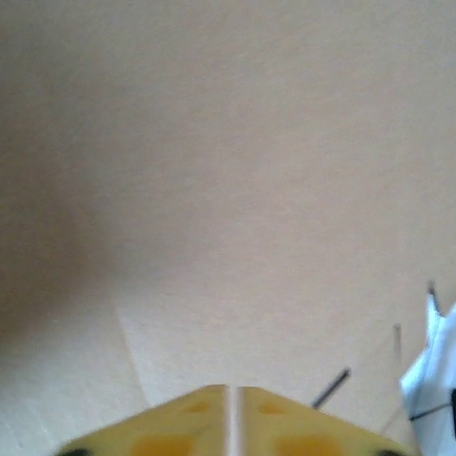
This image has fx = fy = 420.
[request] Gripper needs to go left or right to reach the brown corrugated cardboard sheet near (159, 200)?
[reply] Left, I think.
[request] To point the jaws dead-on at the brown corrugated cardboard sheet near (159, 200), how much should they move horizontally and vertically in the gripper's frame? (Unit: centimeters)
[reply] You'd move 2.1 centimeters left and 3.4 centimeters up.
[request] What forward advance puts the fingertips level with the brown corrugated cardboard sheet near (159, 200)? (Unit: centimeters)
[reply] Approx. 4.3 centimeters.
